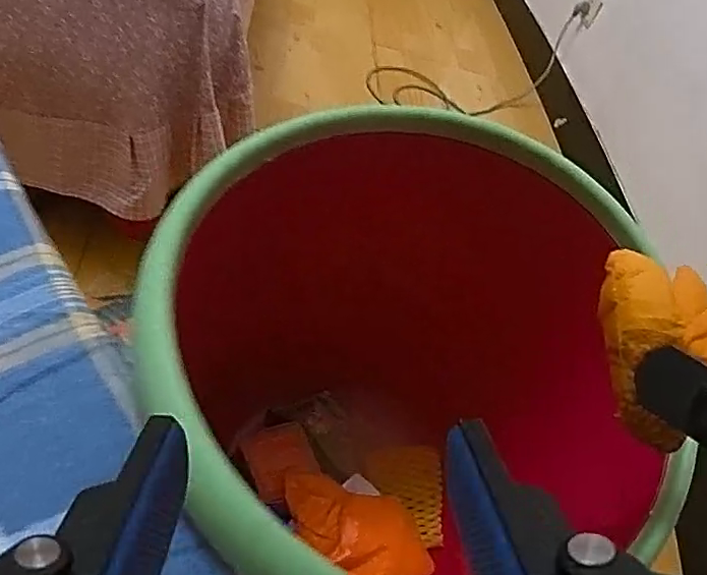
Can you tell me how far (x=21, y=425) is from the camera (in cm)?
18.1

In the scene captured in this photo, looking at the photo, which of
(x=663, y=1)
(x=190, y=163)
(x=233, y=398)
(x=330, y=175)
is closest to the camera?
(x=330, y=175)

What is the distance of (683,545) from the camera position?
2.857 feet

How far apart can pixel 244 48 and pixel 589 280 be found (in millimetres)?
561

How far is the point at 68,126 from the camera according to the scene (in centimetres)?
70.4

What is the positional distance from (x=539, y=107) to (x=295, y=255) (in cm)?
149.9

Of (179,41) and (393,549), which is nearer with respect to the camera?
(393,549)

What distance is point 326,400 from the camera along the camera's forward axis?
447 millimetres

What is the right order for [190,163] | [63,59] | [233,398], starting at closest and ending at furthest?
[233,398]
[63,59]
[190,163]

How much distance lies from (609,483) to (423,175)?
0.18m

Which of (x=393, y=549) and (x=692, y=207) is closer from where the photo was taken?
(x=393, y=549)

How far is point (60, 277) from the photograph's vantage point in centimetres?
22.0

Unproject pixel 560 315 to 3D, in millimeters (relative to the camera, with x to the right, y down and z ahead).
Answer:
(115, 16, 335)

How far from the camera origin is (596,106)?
1.40 meters

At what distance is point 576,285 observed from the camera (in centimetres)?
32.1

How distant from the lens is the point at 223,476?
165 mm

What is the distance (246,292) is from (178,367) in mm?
128

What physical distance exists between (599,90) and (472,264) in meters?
1.25

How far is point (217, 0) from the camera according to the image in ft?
2.13

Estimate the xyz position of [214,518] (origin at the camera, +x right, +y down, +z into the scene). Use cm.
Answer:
(-3.8, 6.5, 16.3)

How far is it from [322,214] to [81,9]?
499mm

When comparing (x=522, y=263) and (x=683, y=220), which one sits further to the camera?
(x=683, y=220)

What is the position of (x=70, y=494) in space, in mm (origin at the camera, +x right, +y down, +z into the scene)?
(-87, 65, 173)
